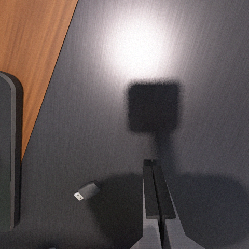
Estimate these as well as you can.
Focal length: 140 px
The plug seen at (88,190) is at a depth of 0.128 meters.
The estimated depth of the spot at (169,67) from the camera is 0.093 meters.
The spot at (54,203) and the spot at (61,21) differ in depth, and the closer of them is the spot at (61,21).
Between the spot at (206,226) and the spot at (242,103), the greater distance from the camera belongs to the spot at (206,226).
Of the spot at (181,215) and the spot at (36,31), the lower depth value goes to the spot at (36,31).
